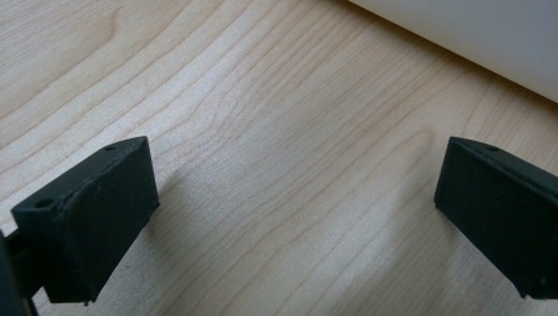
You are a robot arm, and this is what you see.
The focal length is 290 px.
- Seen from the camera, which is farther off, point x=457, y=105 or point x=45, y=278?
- point x=457, y=105
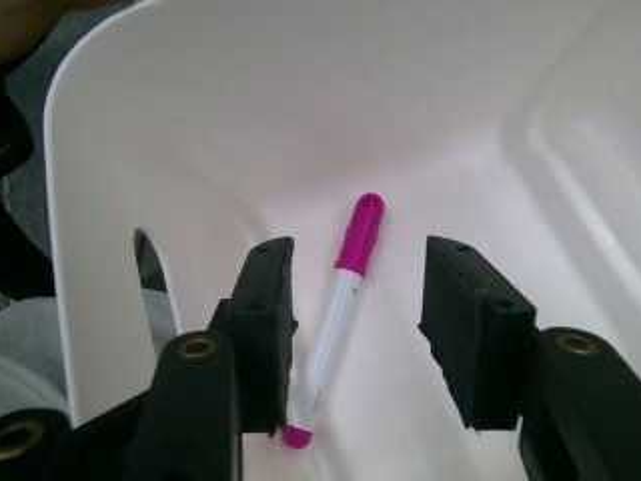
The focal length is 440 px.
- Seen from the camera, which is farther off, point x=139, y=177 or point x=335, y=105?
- point x=335, y=105
